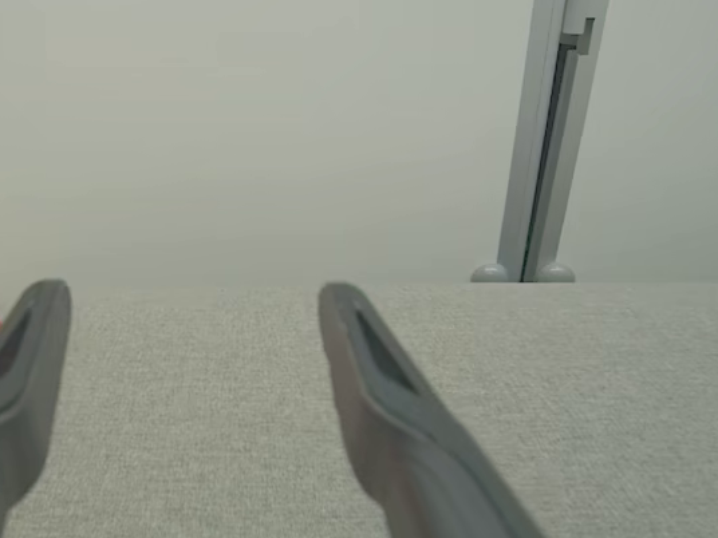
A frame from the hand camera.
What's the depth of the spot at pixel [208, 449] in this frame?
0.296 m
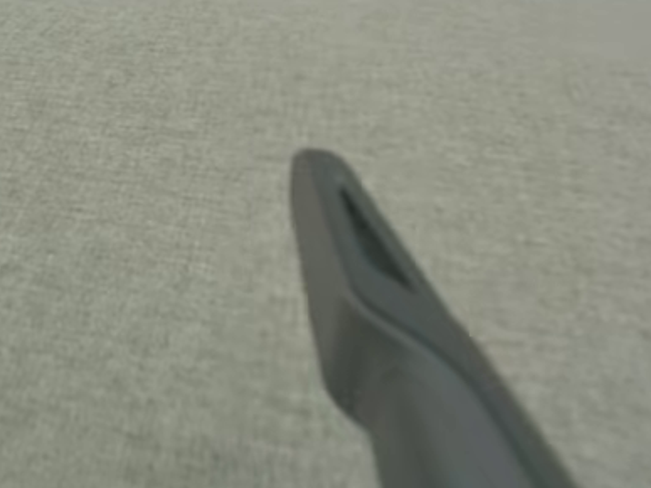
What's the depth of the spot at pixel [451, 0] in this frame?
0.296 m
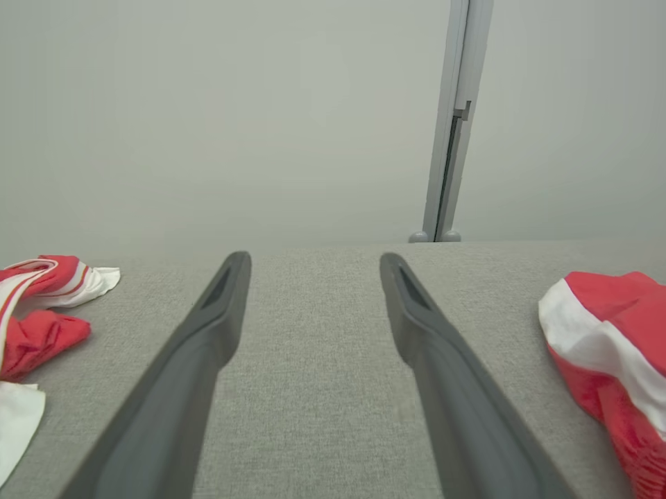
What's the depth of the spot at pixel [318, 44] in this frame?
0.555 m
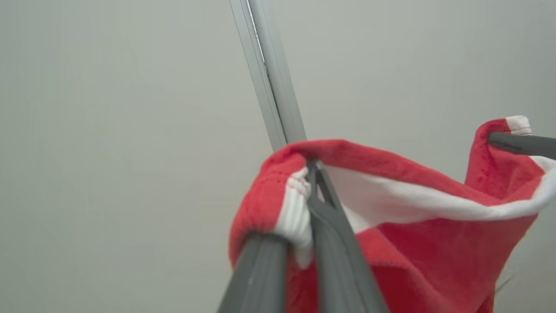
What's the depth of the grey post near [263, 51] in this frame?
0.468 m
